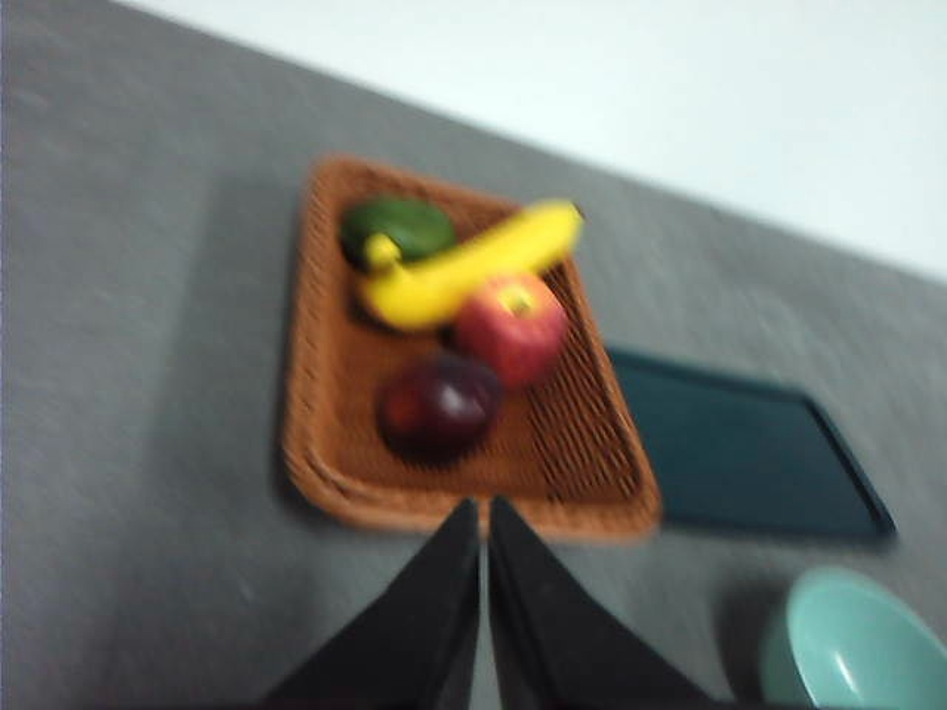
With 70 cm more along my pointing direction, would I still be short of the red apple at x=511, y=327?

no

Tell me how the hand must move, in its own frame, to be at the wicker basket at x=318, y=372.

The hand-frame displacement from the fingertips to the wicker basket at x=318, y=372 is 3.2 in left, 1.9 in down and 7.6 in forward.

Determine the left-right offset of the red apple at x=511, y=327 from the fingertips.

Roughly 0.6 in right for the red apple at x=511, y=327.

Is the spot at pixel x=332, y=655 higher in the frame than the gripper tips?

No.

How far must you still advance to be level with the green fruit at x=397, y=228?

I'd say 13.4 in.

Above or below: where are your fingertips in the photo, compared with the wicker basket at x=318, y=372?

In the photo, the fingertips are below the wicker basket at x=318, y=372.

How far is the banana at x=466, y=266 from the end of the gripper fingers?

roughly 13.0 in

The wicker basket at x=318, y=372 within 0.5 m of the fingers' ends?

yes

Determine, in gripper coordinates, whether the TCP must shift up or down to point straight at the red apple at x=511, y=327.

For pointing at the red apple at x=511, y=327, the required vertical shift in the tool frame is down.

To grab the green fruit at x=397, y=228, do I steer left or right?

Pretty sure it's left.

